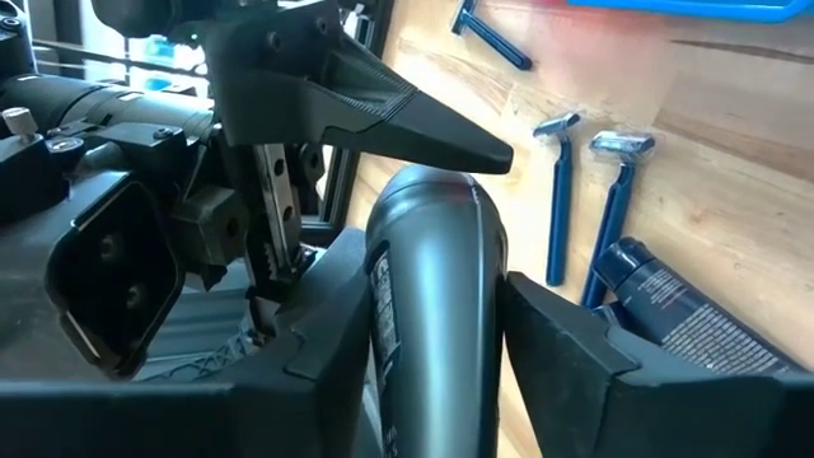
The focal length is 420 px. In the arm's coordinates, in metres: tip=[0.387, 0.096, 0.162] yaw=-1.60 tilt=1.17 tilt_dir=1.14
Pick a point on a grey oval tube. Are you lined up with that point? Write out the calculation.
Grey oval tube: at (436, 233)
Going straight down, the gripper lands at: (781, 272)
Gap right in the picture ~ 0.009 m, after correcting for the viewing angle (in raw pixels, the point is left of the landing spot)
Gap up in the picture ~ 0.017 m
Picture right, in the arm's axes = (cos(yaw), sin(yaw)) = (cos(-1.60), sin(-1.60)) = (-0.029, -1.000)
Picture up, in the arm's axes = (-sin(yaw), cos(yaw)) = (1.000, -0.029)
Move = gap right * picture right + gap up * picture up = 0.009 * (-0.029, -1.000) + 0.017 * (1.000, -0.029) = (0.017, -0.009) m
New position = tip + move = (0.387, 0.096) + (0.017, -0.009) = (0.404, 0.087) m
Length of the move = sqrt(0.017**2 + (-0.009)**2) = 0.019 m
Lined up (within 0.02 m)? 0.019 < 0.02, so yes
